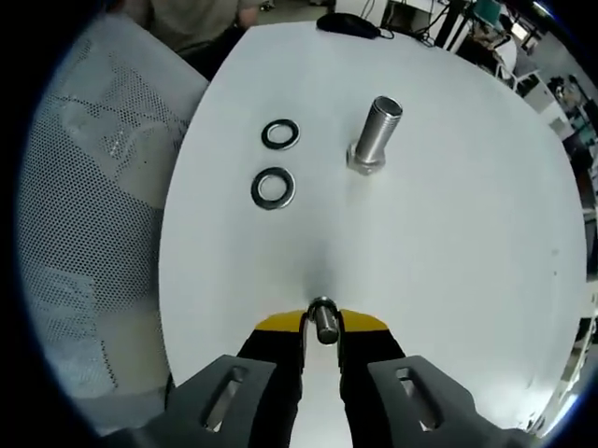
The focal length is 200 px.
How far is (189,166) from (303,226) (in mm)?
129

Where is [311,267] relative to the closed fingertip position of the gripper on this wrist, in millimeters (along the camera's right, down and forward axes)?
(-12, -24, 16)

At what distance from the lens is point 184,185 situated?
0.16 m

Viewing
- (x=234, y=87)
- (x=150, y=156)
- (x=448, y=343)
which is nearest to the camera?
(x=448, y=343)

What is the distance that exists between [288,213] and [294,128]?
0.08m

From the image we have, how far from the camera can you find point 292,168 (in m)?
0.16

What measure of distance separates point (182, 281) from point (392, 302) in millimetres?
177

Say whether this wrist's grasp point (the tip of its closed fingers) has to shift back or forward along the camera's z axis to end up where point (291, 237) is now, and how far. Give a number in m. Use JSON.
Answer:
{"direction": "forward", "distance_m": 0.020}

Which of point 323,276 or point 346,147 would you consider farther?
point 346,147

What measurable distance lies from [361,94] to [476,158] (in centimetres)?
15.9

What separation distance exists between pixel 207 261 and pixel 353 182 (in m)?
0.14

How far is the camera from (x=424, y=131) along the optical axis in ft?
0.56

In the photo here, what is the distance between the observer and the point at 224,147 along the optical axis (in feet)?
0.54

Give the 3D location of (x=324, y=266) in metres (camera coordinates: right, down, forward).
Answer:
(0.009, 0.031, 0.144)

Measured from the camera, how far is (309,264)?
0.472 ft

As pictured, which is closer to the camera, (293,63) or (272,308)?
(272,308)

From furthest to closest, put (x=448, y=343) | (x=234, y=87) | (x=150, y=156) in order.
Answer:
(x=234, y=87) → (x=150, y=156) → (x=448, y=343)

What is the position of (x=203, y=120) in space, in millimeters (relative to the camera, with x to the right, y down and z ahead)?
(-122, -116, 173)

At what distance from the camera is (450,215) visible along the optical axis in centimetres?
15.2

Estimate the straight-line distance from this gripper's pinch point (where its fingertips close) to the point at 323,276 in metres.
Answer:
0.02

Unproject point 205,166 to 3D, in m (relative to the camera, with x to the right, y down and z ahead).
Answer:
(-0.102, -0.055, 0.161)

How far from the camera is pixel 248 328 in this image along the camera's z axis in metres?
0.13

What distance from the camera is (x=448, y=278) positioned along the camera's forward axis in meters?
0.14

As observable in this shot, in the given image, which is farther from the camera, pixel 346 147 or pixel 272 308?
pixel 346 147

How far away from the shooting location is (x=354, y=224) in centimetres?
15.0

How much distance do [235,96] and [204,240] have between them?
164mm

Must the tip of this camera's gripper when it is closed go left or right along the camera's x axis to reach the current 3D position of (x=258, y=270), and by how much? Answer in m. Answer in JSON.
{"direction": "left", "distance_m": 0.052}
